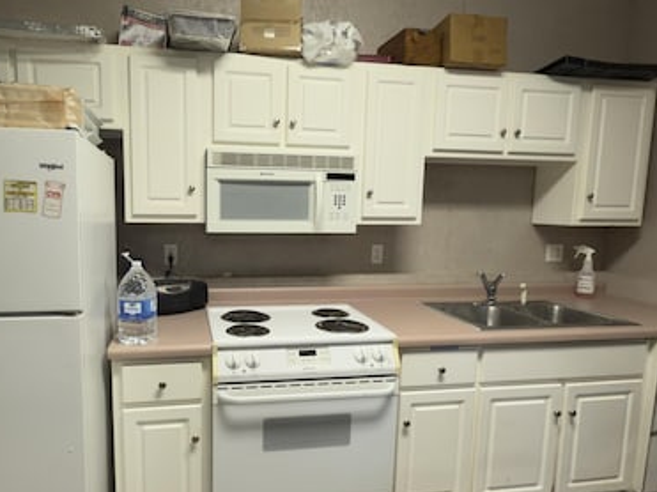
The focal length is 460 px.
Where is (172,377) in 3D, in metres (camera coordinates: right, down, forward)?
(-0.61, 0.51, 1.68)

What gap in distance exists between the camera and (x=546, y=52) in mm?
2907

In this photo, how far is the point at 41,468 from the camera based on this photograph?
128 cm

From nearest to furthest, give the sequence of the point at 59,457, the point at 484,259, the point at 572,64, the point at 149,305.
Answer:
the point at 59,457 → the point at 149,305 → the point at 572,64 → the point at 484,259

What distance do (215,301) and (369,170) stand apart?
3.37ft

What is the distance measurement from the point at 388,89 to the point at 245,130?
0.72 m

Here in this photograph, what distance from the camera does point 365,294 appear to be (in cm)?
266

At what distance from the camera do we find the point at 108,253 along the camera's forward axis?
178 centimetres

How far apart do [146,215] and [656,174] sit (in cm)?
277

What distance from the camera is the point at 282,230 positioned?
84.1 inches

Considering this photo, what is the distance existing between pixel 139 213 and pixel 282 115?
0.79 m

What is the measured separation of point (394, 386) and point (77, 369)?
119 cm

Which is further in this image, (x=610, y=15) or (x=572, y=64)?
(x=610, y=15)

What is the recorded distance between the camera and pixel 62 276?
126 cm

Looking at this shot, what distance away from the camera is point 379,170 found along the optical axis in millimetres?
2312

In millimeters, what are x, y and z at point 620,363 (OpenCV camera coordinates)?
(1306, 545, 2314)

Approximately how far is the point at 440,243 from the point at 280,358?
1.41 m

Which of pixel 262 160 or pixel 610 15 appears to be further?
pixel 610 15

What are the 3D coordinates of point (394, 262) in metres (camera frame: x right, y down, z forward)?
(0.35, 0.10, 2.75)

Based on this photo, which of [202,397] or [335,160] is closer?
[202,397]

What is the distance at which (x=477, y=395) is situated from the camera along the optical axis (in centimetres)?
211

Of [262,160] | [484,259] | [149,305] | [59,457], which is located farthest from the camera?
[484,259]

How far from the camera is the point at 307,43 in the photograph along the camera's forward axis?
2108 millimetres
